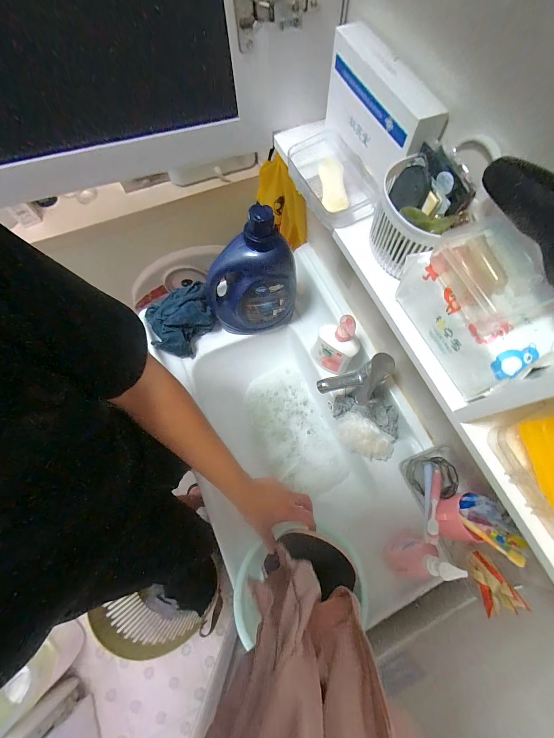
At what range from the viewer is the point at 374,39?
0.311 meters

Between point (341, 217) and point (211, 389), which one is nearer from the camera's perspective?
point (341, 217)

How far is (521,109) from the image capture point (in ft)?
1.210

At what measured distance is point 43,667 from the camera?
903 millimetres

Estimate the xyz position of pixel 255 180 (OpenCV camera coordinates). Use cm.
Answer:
(-5.5, -54.1, 84.9)

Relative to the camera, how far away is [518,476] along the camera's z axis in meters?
0.269

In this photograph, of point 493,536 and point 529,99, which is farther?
point 493,536

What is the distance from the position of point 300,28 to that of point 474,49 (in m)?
0.189

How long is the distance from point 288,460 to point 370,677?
0.545 meters

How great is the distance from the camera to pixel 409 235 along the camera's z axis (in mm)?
302

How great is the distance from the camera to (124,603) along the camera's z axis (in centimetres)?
102.7

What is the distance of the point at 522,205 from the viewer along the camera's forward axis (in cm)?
24.2

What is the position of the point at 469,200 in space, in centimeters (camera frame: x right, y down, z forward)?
(20.6, -17.7, 29.7)

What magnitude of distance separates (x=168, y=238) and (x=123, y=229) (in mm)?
143

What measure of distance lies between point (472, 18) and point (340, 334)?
40.1 cm

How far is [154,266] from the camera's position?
80.3cm

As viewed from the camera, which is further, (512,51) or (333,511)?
(333,511)

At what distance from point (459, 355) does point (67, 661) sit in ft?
5.224

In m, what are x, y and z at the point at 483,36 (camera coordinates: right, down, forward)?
(0.200, -0.320, 0.274)

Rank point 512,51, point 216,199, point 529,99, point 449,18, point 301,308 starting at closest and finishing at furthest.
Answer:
point 449,18 < point 512,51 < point 529,99 < point 301,308 < point 216,199

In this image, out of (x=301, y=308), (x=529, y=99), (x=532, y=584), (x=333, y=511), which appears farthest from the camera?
(x=301, y=308)

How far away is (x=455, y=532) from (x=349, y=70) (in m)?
0.666

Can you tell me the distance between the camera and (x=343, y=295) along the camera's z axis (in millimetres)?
691
